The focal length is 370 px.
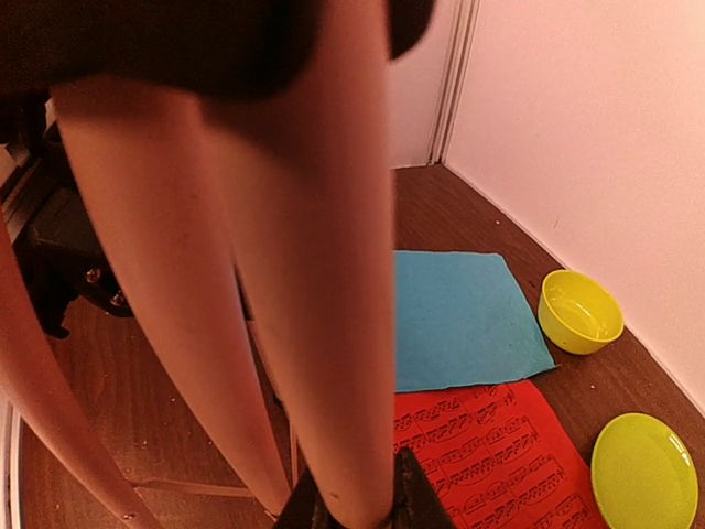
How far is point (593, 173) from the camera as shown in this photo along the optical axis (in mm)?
461

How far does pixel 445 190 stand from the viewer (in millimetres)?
640

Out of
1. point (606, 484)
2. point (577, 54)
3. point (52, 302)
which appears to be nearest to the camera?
point (52, 302)

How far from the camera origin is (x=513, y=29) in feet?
1.670

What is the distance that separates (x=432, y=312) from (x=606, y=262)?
29.3 cm

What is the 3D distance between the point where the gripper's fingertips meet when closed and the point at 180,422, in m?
0.254

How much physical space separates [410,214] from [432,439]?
35.1cm

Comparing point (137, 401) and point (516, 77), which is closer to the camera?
point (137, 401)

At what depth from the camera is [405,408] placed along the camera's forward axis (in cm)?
31.6

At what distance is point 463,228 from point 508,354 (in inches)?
9.24

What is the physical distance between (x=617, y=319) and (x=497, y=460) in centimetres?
23.0

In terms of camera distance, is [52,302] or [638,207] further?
[638,207]

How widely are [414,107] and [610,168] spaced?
38.4 cm

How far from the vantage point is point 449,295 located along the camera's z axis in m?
0.432

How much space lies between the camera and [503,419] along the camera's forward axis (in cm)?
31.2

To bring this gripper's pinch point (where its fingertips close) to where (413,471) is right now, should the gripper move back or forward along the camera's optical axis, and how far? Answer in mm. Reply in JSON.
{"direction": "back", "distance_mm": 25}

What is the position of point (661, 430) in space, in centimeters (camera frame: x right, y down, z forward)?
(32.5, 18.0, 28.0)

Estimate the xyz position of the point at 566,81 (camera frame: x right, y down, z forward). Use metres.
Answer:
(0.314, -0.273, 0.458)

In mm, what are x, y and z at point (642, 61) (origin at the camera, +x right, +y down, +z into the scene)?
(373, -263, 340)

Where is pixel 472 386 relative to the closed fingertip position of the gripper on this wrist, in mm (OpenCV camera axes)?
(109, 66, 247)

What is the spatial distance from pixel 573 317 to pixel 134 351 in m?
0.500

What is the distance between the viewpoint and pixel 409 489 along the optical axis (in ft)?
0.206

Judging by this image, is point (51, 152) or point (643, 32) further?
point (643, 32)

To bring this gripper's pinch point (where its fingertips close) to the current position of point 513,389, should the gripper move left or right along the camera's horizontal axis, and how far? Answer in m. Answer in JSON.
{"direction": "right", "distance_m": 0.154}

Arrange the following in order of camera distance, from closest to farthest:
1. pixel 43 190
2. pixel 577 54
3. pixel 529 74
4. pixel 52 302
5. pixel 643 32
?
1. pixel 43 190
2. pixel 52 302
3. pixel 643 32
4. pixel 577 54
5. pixel 529 74

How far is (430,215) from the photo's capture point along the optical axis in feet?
1.859

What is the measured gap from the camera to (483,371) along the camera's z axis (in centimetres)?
35.0
